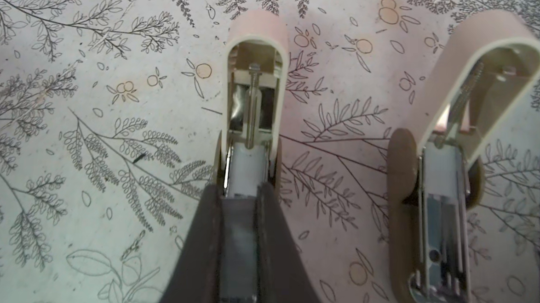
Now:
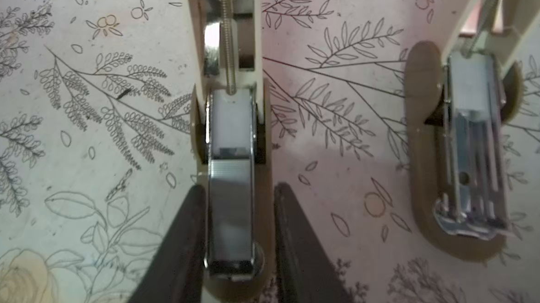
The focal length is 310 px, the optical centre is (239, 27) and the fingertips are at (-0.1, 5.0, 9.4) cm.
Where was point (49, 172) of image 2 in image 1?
[71, 230]
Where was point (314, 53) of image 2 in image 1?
[309, 127]
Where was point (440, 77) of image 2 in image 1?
[416, 164]
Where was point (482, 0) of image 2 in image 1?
[451, 104]
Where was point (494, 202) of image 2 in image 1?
[459, 280]
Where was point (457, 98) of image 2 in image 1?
[430, 185]
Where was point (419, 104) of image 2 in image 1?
[399, 182]
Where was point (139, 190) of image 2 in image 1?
[150, 251]
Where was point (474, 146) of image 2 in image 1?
[444, 227]
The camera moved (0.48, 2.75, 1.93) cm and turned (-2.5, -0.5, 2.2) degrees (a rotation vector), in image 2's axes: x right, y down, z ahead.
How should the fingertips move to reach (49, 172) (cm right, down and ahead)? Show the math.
Match in image 1: (71, 230)
Lens distortion: small, but non-square pixels can throw off triangulation
Depth by eye ≈ 12.3 cm
Right of the camera ≈ -7.6 cm
Down from the camera ≈ 5.4 cm
From the fingertips = (right, down, depth) - fingertips = (-7.6, 5.4, 12.3) - (-0.1, 5.0, 9.4) = (-7.5, 0.4, 2.9) cm
Between the fingers? no
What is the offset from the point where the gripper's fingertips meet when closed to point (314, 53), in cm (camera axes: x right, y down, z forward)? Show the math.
Match in image 1: (309, 127)
Lens distortion: small, but non-square pixels can throw off triangulation
Depth by eye ≈ 13.4 cm
Right of the camera = (x - centre x) × depth / focal length = (314 - 239) × 13.4 / 310 = 3.2 cm
Down from the camera = (y - centre y) × depth / focal length = (53 - 27) × 13.4 / 310 = 1.1 cm
From the fingertips = (right, down, depth) - fingertips = (3.2, 1.1, 13.4) - (-0.1, 5.0, 9.4) = (3.3, -3.9, 4.0) cm
Between the fingers? no
